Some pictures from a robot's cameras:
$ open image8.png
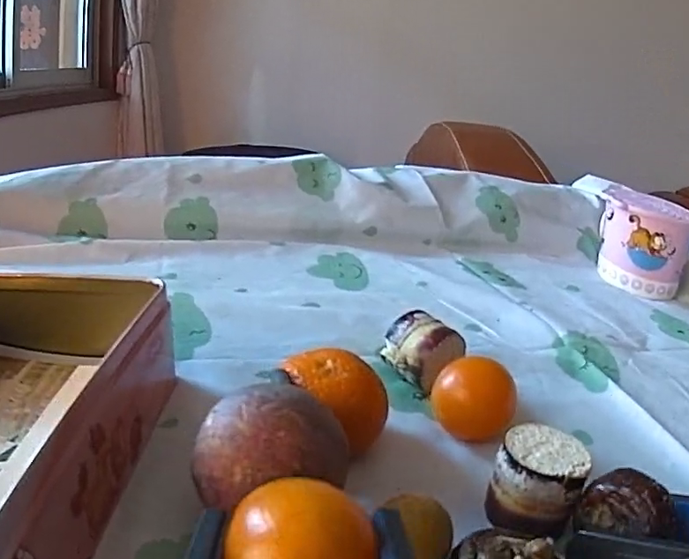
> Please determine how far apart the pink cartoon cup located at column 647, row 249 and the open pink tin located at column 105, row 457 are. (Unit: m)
Somewhere around 0.458 m.
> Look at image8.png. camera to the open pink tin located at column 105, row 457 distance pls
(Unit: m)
0.151 m.
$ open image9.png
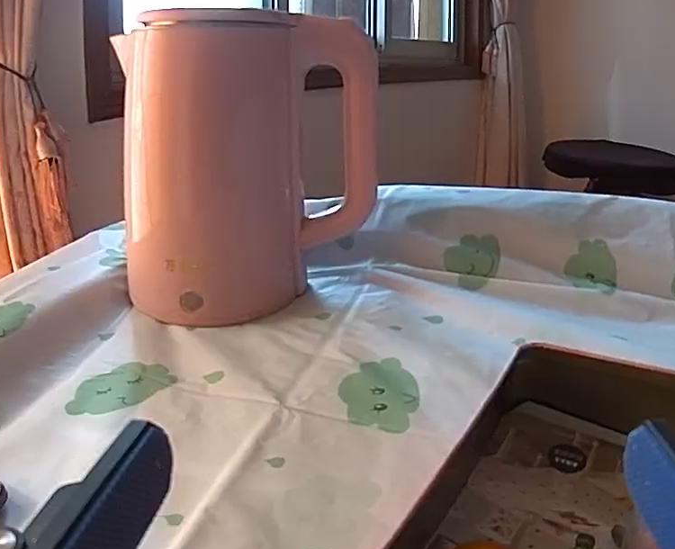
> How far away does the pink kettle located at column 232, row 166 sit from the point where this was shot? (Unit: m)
Its depth is about 0.353 m.
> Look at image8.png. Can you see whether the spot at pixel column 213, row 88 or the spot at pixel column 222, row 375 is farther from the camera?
The spot at pixel column 213, row 88 is further.
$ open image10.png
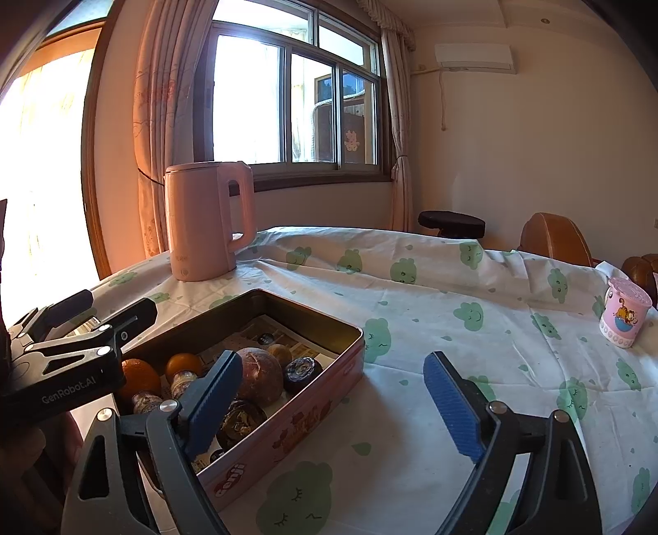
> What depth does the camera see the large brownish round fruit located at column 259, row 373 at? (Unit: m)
Estimated at 0.165 m.
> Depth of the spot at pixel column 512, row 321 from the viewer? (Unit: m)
I'd say 0.275 m.
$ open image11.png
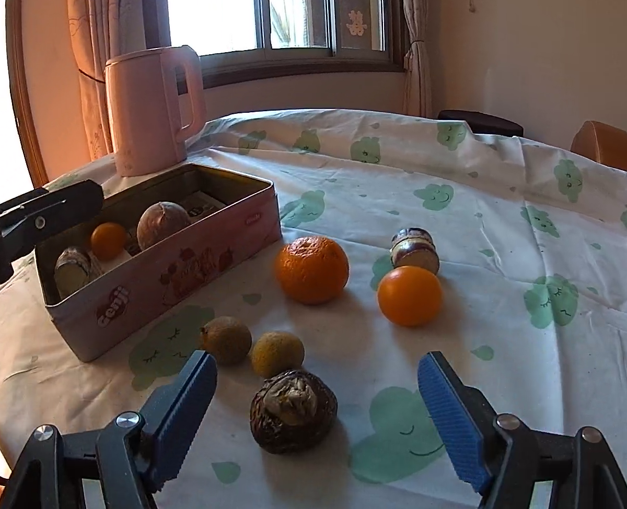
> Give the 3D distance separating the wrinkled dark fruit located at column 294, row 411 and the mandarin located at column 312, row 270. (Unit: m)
Best guess: 0.089 m.
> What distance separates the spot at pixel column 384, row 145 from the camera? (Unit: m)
Depth: 0.415 m.
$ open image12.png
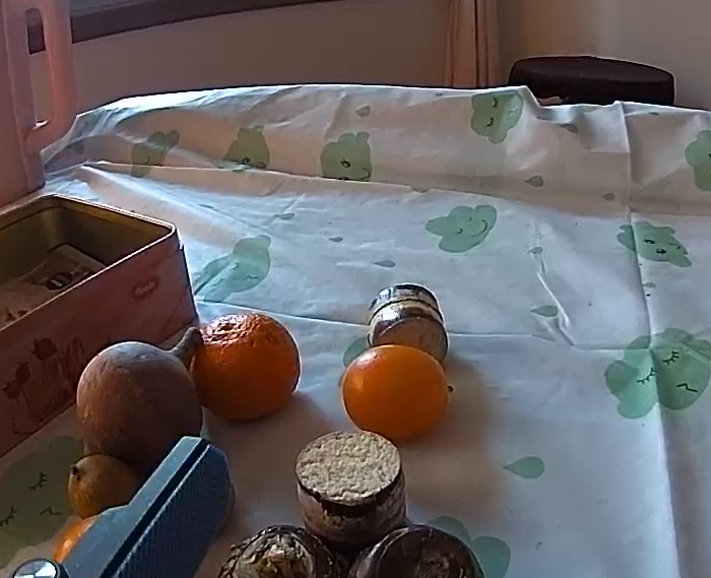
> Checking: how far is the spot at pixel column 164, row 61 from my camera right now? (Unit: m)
The camera is 1.436 m from the spot at pixel column 164, row 61.
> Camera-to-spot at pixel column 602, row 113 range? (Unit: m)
Depth: 0.455 m.
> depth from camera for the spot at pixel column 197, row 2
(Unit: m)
Estimated at 1.455 m.
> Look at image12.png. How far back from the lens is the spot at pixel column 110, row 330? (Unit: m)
The spot at pixel column 110, row 330 sits about 0.273 m away.
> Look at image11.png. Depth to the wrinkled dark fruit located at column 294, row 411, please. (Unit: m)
Close to 0.120 m.
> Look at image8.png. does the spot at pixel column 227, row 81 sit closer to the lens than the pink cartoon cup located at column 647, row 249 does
No
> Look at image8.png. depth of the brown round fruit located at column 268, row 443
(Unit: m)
Close to 0.136 m.
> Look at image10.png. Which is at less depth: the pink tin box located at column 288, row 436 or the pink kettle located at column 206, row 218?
The pink tin box is nearer.
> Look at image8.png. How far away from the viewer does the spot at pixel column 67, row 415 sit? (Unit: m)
I'd estimate 0.129 m.
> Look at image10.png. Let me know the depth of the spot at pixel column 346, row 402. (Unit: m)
Roughly 0.193 m from the viewpoint.
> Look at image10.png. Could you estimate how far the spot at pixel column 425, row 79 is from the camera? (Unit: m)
Approximately 1.830 m.
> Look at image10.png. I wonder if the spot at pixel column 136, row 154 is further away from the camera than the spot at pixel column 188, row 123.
No
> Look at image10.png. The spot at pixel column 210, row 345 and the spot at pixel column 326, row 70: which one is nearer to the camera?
I'd say the spot at pixel column 210, row 345.
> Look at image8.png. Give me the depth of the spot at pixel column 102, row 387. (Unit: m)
I'd say 0.153 m.
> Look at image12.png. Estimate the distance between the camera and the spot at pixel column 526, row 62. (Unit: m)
2.148 m or so.
